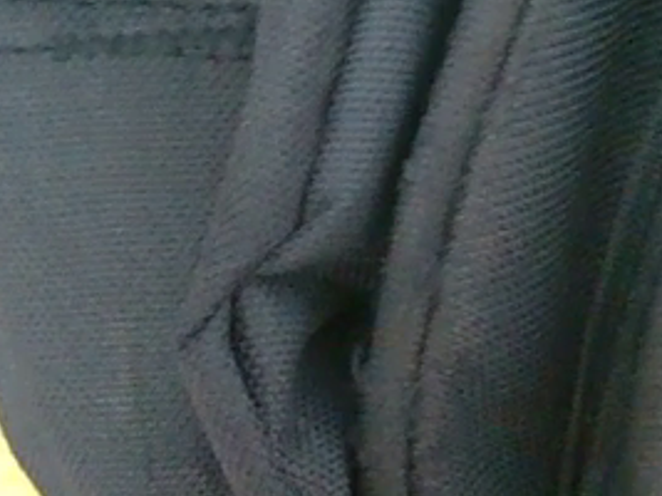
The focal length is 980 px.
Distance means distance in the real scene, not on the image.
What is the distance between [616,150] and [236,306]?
0.037 m

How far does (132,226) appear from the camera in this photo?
0.325 ft

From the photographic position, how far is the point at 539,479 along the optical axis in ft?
0.314

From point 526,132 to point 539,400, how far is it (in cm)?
2.6

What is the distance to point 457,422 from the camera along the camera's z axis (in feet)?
0.298

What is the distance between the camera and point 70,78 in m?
0.099

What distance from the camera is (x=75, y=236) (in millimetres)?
99

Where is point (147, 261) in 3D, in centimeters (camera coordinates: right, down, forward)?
(-1.8, 0.2, 9.9)

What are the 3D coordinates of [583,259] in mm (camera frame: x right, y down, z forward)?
(23, 1, 90)

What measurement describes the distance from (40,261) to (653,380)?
61mm

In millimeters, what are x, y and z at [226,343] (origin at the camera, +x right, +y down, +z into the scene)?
(-9, 9, 89)

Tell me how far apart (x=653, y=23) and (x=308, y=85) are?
0.100 ft

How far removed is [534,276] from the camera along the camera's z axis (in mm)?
88

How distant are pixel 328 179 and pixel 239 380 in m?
0.020

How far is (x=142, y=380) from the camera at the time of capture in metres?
0.099

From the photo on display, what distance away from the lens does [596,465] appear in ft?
0.308

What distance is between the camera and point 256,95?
3.45 inches
